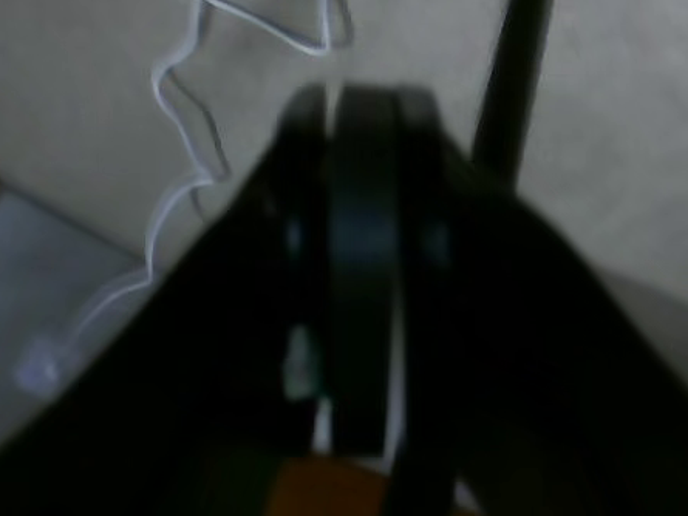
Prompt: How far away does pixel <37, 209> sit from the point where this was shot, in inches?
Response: 57.1 in

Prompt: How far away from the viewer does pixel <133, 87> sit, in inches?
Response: 43.6 in

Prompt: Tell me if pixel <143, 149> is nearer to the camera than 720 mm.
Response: no

